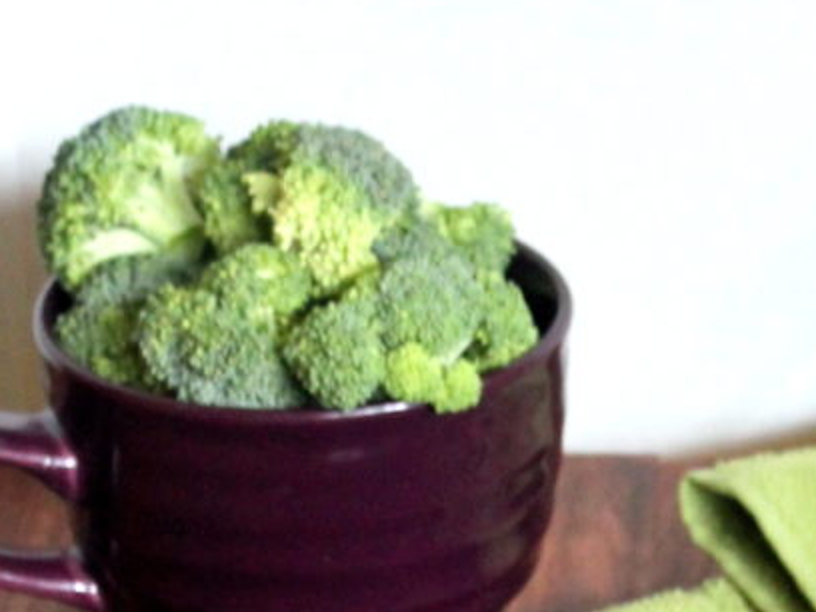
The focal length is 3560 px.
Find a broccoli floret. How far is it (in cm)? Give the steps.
Position in the image: (397, 335)
Edges: (297, 377), (483, 299)
Size in pixels = √((483 − 297)² + (377 − 299)²) = 202 px
Physical size ≈ 4.6 cm
Depth = focal length × physical size / size in pixels = 3560 × 4.6 / 202 = 81.1 cm
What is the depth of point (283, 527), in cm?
81.9
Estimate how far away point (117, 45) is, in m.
0.942
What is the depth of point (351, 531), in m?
0.824
